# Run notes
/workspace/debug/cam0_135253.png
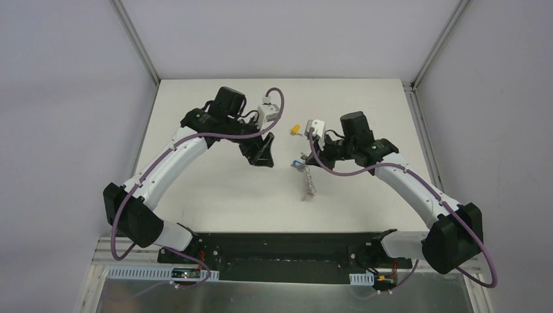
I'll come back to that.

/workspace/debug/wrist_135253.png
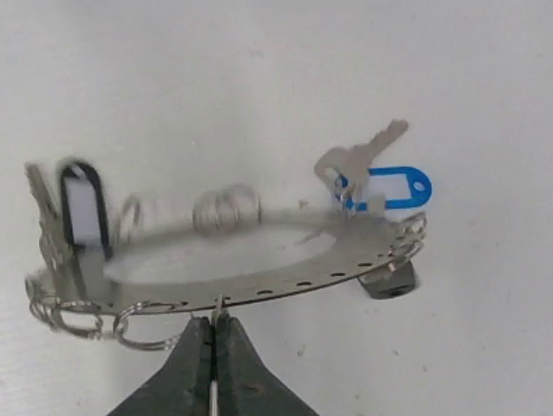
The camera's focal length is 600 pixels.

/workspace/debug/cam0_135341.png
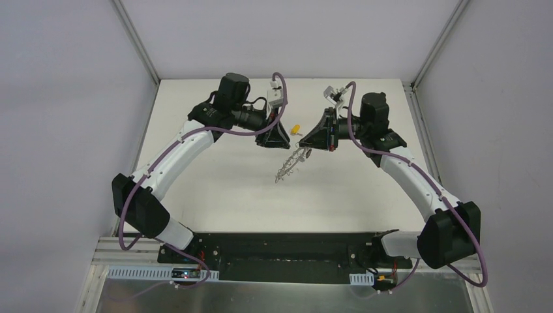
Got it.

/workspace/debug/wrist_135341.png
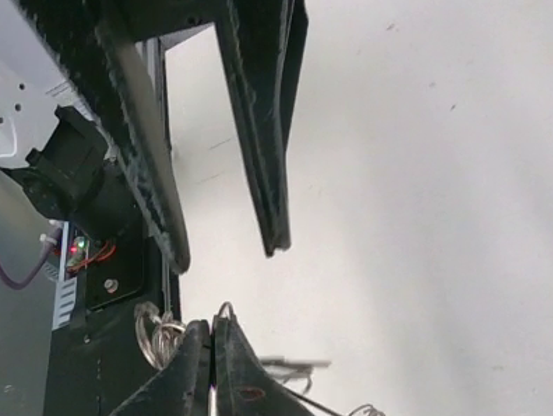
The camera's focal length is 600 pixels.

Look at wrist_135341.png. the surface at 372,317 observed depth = 445 mm
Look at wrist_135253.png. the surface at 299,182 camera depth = 302 mm
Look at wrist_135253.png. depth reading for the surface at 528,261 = 316 mm
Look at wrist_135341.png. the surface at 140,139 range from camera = 154 mm
